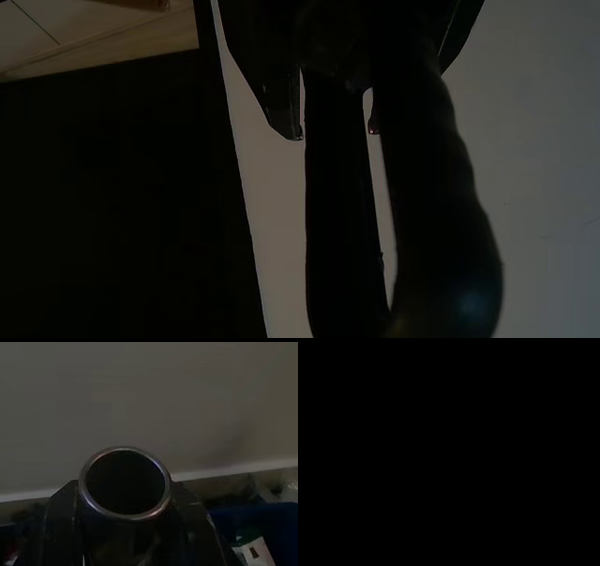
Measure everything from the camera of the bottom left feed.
Checking the metal tube near <125, 485> against pixel <220, 354>, the farther from the camera turns out to be pixel <220, 354>.
Pixel <47, 369> is at a depth of 419 mm.
A straight line from pixel <47, 369> to the metal tube near <125, 485> would be 350 mm long.
Straight-line distance, pixel <189, 407> to pixel <69, 517>: 431 mm.
The distance between the lens and pixel <189, 407> is 501 mm.
From the camera's viewpoint, the farther of pixel <15, 417> and pixel <69, 517> is pixel <15, 417>.
The estimated depth of pixel <63, 431> from the camera is 485 mm.
